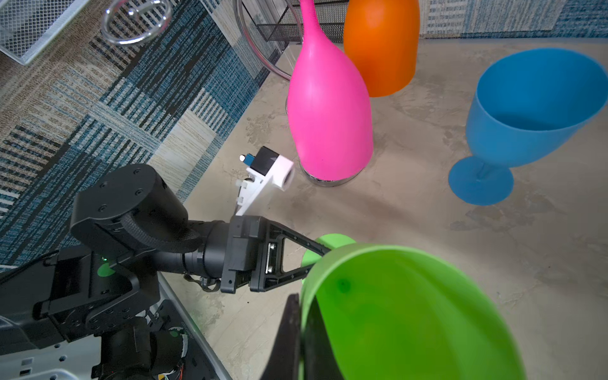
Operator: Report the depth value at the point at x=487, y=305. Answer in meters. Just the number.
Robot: 0.084
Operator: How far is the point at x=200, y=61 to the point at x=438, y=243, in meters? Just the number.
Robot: 0.659
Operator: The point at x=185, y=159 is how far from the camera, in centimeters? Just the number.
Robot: 62.4
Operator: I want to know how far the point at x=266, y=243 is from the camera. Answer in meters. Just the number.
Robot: 0.216
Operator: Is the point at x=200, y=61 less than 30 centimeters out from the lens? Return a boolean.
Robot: false
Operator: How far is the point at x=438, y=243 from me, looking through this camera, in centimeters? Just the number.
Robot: 30.7
